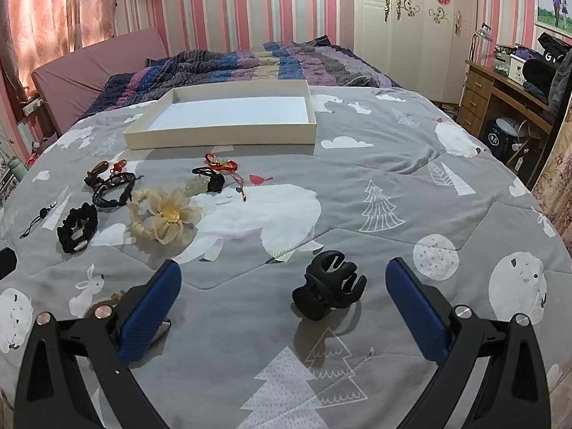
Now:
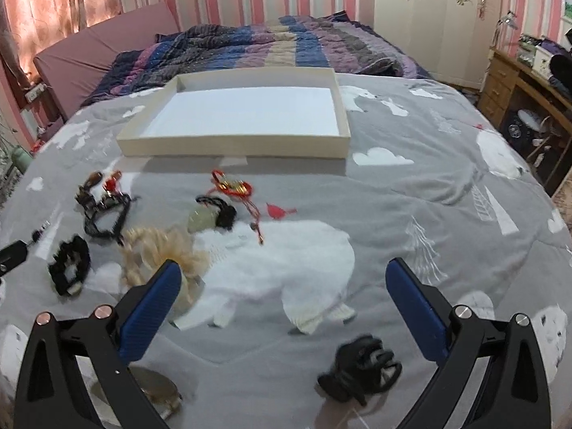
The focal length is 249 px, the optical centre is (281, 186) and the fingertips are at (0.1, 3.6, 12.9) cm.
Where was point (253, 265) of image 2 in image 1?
[238, 214]
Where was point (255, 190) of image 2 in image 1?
[240, 166]
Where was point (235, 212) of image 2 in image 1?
[224, 180]
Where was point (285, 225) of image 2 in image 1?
[263, 188]
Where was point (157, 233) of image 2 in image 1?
[160, 192]
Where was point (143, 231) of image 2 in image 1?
[148, 192]
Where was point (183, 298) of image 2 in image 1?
[179, 240]
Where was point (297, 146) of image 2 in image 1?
[273, 133]
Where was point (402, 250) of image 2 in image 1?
[361, 203]
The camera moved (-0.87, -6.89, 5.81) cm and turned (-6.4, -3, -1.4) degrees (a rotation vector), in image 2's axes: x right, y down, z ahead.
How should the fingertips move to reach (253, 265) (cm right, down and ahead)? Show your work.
In image 1: (238, 214)
Lens distortion: small
With the camera's turn undone = (238, 214) rotated by (6.4, 3, 1.4) degrees = (251, 185)
Parallax in y = 185 - 265 = -80 px
Pixels from centre = 185 - 186 = -1 px
Depth = (focal length * move down - pixels from centre * move ahead) / parallax = (249 * (-6.89) - (-1) * 5.81) / (-80) = (-1715.61 - (-5.81)) / (-80) = -1709.8 / (-80) = 21.4 cm
Right of the camera ≈ -2.5 cm
Down from the camera ≈ 7.0 cm
From the fingertips = (right, down, depth) - fingertips = (-2.5, 7.0, 21.4) - (0.1, 3.6, 12.9) = (-2.6, 3.4, 8.5) cm
Would the fingertips close on that exact spot? no
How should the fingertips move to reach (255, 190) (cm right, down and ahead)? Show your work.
In image 1: (240, 166)
Lens distortion: small
With the camera's turn undone = (240, 166) rotated by (6.4, 3, 1.4) degrees = (254, 137)
Parallax in y = 137 - 190 = -53 px
Pixels from centre = 137 - 186 = -49 px
Depth = (focal length * move down - pixels from centre * move ahead) / parallax = (249 * (-6.89) - (-49) * 5.81) / (-53) = (-1715.61 - (-284.69)) / (-53) = -1430.92 / (-53) = 27.0 cm
Right of the camera = (x - centre x) * depth / focal length = (255 - 281) * 27.0 / 249 = -2.8 cm
Down from the camera = (y - centre y) * depth / focal length = (190 - 186) * 27.0 / 249 = 0.4 cm
From the fingertips = (right, down, depth) - fingertips = (-2.8, 0.4, 27.0) - (0.1, 3.6, 12.9) = (-2.9, -3.2, 14.1) cm
Would the fingertips close on that exact spot? no
